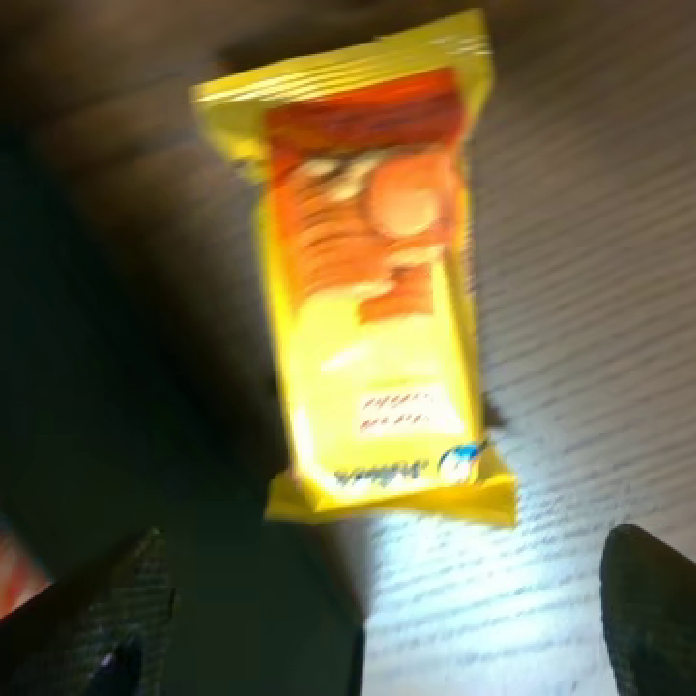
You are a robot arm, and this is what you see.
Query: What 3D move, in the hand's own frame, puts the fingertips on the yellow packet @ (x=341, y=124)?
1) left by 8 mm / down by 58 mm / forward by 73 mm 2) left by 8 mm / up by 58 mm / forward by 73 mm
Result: 2
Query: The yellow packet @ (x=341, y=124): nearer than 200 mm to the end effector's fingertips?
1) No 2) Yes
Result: 2
